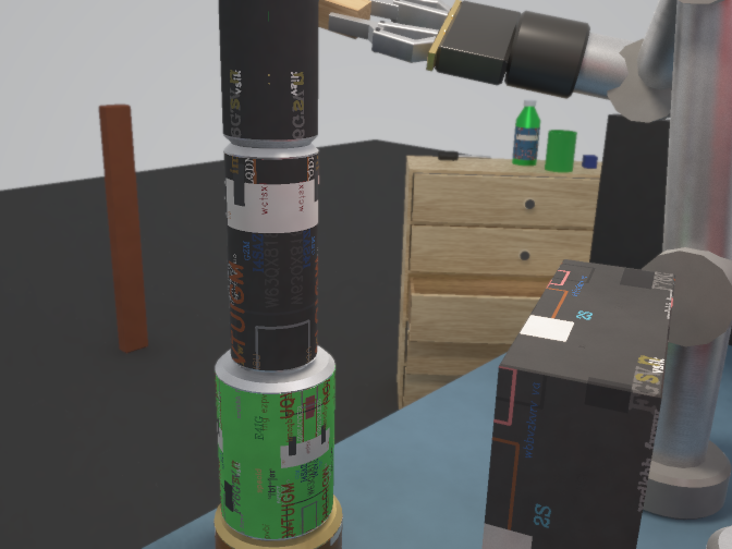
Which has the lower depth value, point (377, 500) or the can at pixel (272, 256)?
the can at pixel (272, 256)
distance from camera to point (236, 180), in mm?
approx. 407 millimetres
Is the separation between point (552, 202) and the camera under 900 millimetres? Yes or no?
no
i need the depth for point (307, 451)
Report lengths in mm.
approx. 451 millimetres
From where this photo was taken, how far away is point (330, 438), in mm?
approx. 469 millimetres
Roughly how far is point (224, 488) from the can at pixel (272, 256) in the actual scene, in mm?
approx. 159 millimetres
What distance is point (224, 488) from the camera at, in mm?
approx. 469 millimetres
